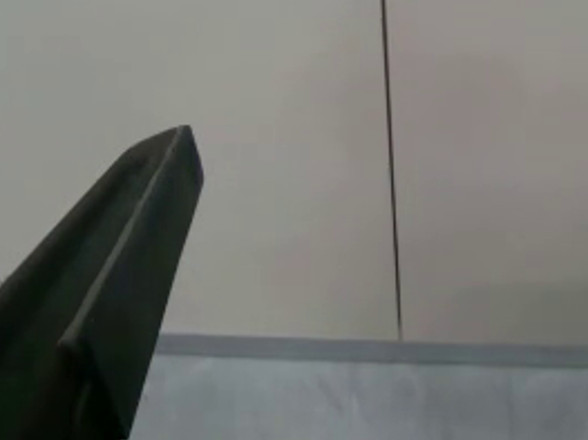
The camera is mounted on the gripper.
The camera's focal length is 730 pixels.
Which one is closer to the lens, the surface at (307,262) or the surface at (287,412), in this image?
The surface at (307,262).
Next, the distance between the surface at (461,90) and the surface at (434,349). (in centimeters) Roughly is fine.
Around 37 cm.
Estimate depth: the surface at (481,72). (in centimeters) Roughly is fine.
Around 50 cm.
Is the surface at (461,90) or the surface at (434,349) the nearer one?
The surface at (461,90).
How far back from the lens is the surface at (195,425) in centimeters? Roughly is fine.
Around 79 cm.
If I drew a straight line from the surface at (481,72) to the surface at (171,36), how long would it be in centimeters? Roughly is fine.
Around 21 cm.
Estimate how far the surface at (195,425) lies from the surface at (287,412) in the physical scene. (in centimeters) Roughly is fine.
Around 9 cm.
